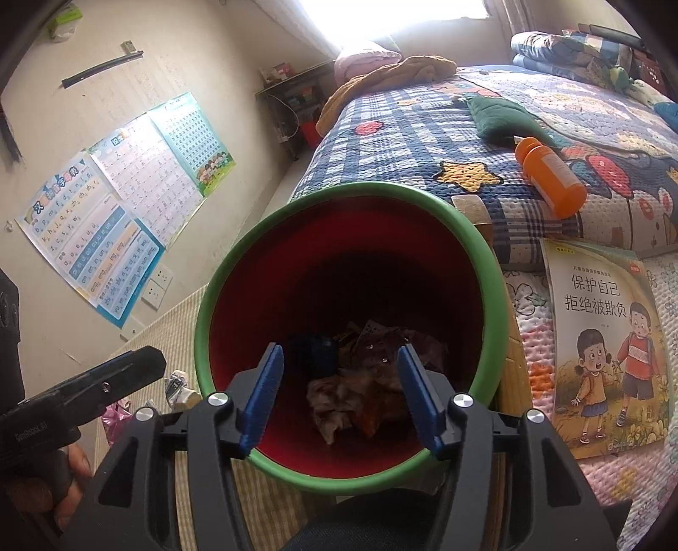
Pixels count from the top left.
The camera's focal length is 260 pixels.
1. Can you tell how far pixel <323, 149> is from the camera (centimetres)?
Roughly 56.3 centimetres.
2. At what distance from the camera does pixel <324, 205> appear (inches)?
Around 9.1 inches.
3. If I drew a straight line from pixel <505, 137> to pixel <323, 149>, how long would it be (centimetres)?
About 40.8 centimetres apart.
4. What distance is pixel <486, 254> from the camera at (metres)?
Somewhere near 0.134 metres.
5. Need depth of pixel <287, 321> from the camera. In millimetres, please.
Roughly 305 millimetres.
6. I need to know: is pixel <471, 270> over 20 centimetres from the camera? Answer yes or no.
no
